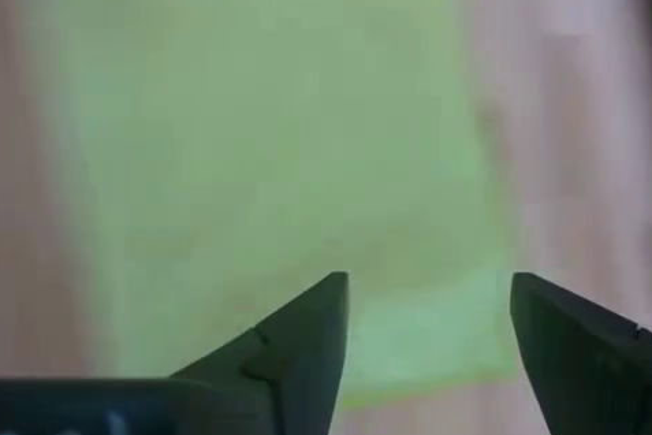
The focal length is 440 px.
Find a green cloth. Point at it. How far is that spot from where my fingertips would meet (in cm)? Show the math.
Where the fingertips would meet: at (431, 287), depth ≈ 10.9 cm
Green cloth: at (260, 108), depth ≈ 17.3 cm
Ahead = object depth - fingertip depth = 17.3 - 10.9 = 6.4 cm
Right of the fingertips ≈ -6.0 cm
Down from the fingertips ≈ -5.9 cm
Distance = sqrt(ahead^2 + right^2 + down^2) = sqrt(6.4^2 + (-6.0)^2 + (-5.9)^2) = 10.6 cm
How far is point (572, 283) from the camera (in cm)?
23.4
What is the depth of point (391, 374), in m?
0.18
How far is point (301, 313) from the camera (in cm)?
8.0
